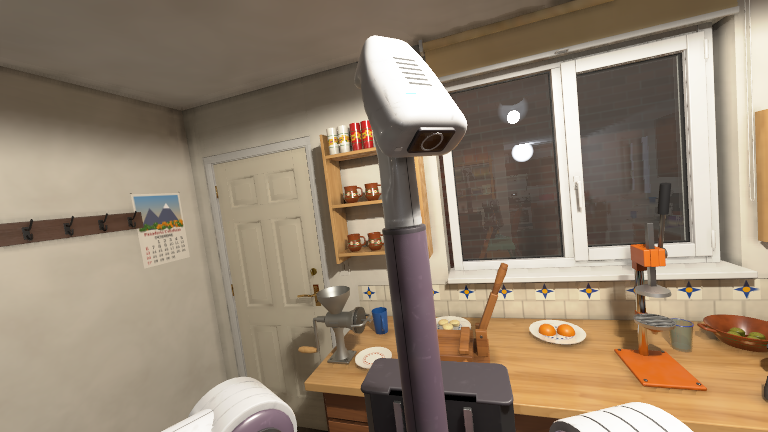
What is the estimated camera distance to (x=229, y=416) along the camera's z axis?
280mm

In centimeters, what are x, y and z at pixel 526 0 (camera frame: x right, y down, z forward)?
(63.8, -96.5, 129.9)

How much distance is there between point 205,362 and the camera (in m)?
2.12

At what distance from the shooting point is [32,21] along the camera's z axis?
1.06 metres

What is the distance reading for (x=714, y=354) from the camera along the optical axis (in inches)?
43.01

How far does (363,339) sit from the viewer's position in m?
1.53

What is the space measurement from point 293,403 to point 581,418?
7.865 feet

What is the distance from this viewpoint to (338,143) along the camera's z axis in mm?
1654

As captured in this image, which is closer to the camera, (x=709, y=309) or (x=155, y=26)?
(x=155, y=26)

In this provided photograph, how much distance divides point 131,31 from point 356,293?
1.65 metres

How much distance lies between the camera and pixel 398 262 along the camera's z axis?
0.33 meters

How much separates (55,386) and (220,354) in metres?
0.94

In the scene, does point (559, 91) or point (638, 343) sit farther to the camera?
point (559, 91)

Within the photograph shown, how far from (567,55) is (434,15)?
0.69 meters

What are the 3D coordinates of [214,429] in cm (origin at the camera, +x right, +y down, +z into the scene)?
(-16.0, 20.2, 27.4)

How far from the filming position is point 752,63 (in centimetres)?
118.6

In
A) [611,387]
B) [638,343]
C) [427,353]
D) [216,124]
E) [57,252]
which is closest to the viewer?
[427,353]

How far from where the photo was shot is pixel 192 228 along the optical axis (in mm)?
2115

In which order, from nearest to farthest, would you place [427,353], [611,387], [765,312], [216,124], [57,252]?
[427,353], [611,387], [765,312], [57,252], [216,124]

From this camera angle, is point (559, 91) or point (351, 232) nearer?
point (559, 91)

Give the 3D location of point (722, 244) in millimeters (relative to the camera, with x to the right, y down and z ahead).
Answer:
(1582, 133, 1355)

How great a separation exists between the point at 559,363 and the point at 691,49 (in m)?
1.47

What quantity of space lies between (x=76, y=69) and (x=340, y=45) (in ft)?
4.23
